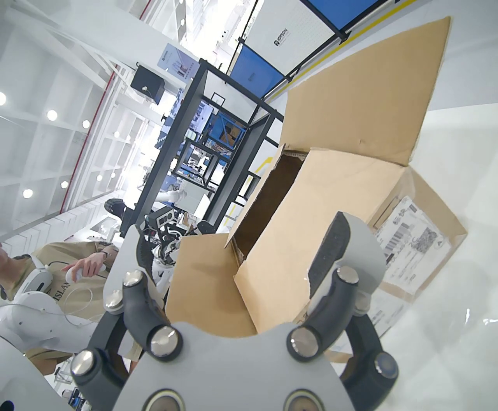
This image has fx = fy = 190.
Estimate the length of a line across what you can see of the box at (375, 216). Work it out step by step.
Real span: about 28.8 cm
Edge pixels: (279, 147), (442, 265)
Apparent span = sqrt((442 - 279)^2 + (265 - 147)^2) = 201 px
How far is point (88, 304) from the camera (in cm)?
69.4
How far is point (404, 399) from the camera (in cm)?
19.9
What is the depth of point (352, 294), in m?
0.068
